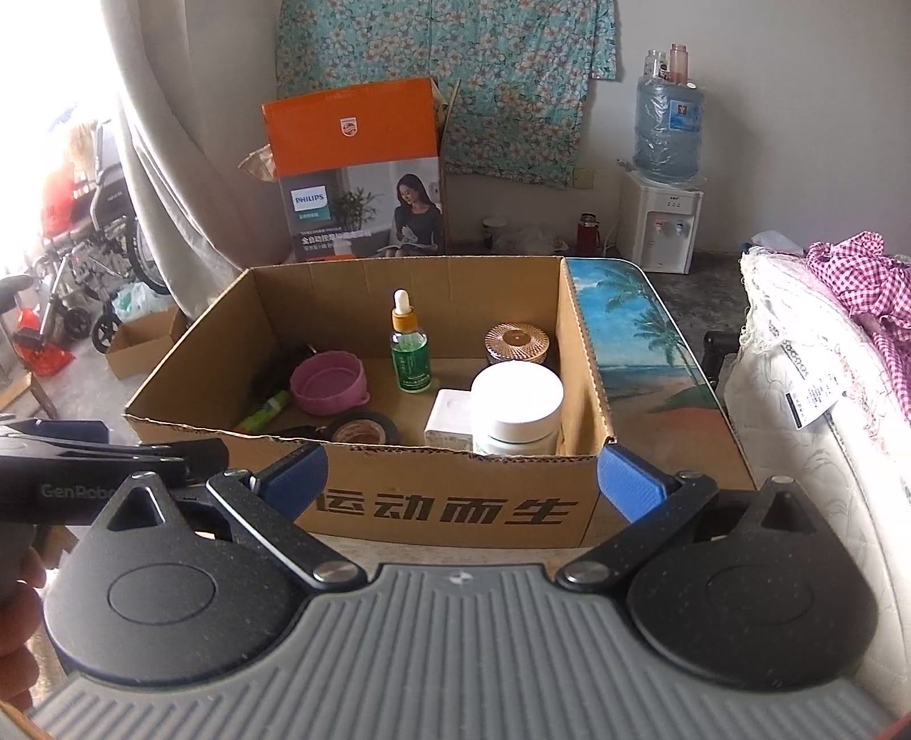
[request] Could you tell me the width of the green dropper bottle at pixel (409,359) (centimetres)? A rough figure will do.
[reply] Looks like 3 cm.
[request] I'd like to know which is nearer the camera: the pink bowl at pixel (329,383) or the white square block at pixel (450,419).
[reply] That's the white square block.
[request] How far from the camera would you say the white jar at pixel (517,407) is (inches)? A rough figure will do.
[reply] Estimated at 9 in.
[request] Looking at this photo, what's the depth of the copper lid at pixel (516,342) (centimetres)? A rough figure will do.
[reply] 38 cm from the camera.
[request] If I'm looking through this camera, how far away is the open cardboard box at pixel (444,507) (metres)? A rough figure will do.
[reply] 0.24 m or so.
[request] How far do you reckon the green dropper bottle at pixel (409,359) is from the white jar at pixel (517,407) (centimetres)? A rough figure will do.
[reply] Just about 17 cm.
